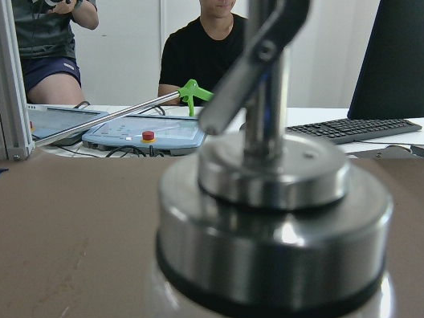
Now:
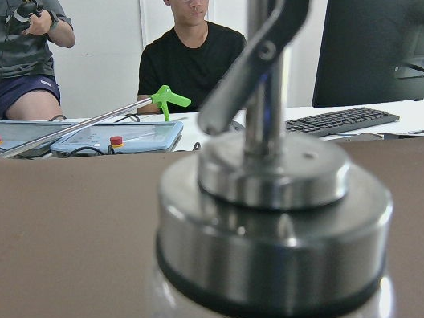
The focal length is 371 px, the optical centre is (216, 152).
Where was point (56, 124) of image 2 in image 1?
[82, 111]
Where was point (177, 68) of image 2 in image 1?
[201, 60]
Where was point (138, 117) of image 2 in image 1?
[163, 109]
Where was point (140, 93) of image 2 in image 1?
[162, 82]
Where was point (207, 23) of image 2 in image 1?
[233, 16]
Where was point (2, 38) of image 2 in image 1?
[27, 17]
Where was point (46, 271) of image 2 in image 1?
[121, 282]
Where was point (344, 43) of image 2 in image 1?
[386, 59]
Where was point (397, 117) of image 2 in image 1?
[420, 127]
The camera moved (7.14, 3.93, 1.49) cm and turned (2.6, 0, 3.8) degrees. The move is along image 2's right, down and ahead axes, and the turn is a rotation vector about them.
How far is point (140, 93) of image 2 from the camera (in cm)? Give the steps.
In image 1: (162, 82)
Lens distortion: small
Corrected for the turn = (162, 82) rotated by (-2.6, 0, -3.8) degrees = (158, 103)
Shift in x = 158 − 140 = 18 px
Pixels from centre = 158 − 216 = -58 px
Depth = (focal length × move right − pixels from centre × move ahead) / shift = (371 × 7.14 − (-58) × 1.49) / 18 = (2648.94 − (-86.42)) / 18 = 2735.36 / 18 = 152.0 cm
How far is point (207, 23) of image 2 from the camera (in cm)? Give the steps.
In image 1: (233, 16)
Lens distortion: small
Corrected for the turn = (233, 16) rotated by (-2.6, 0, -3.8) degrees = (224, 34)
Shift in x = 224 − 207 = 17 px
Pixels from centre = 224 − 216 = 8 px
Depth = (focal length × move right − pixels from centre × move ahead) / shift = (371 × 7.14 − 8 × 1.49) / 17 = (2648.94 − 11.92) / 17 = 2637.02 / 17 = 155.1 cm
